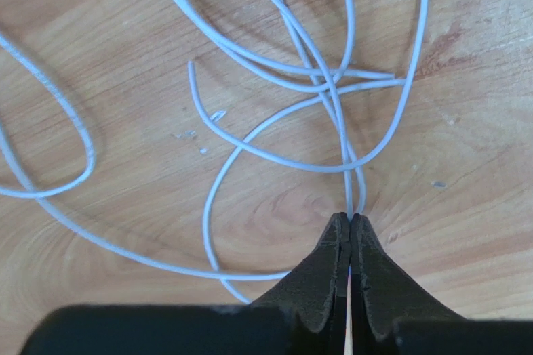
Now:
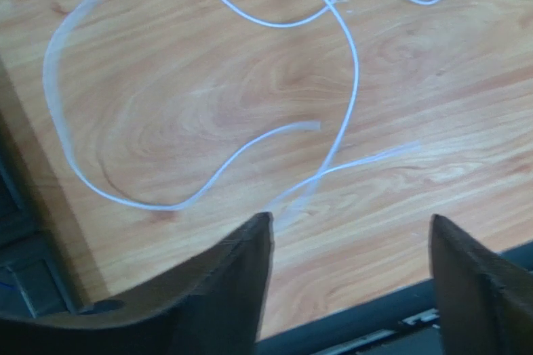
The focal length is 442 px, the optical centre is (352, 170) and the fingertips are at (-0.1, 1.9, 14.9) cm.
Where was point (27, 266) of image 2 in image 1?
out of view
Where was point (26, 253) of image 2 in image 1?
out of view
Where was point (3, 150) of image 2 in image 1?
out of view
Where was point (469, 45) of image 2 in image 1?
[448, 192]
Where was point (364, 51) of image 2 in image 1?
[248, 211]
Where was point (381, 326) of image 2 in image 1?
out of view
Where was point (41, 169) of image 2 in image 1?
out of view
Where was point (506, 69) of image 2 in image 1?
[523, 226]
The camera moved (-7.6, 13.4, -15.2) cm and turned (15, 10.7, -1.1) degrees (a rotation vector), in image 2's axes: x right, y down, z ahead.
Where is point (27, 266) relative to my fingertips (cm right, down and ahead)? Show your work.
In image 1: out of view, so can't triangulate
Depth ≈ 25.7 cm
Right of the camera ≈ -19.2 cm
Down from the camera ≈ 5.7 cm
Offset = (right, down, depth) − fingertips = (-19.2, 5.7, 25.7) − (-0.1, 1.9, 14.9) = (-19.1, 3.8, 10.8) cm
Between the fingers? no
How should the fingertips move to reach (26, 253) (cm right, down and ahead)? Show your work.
In image 1: out of view, so can't triangulate
Depth ≈ 25.6 cm
Right of the camera ≈ -19.2 cm
Down from the camera ≈ 4.8 cm
Offset = (right, down, depth) − fingertips = (-19.2, 4.8, 25.6) − (-0.1, 1.9, 14.9) = (-19.1, 2.9, 10.7) cm
Between the fingers? no
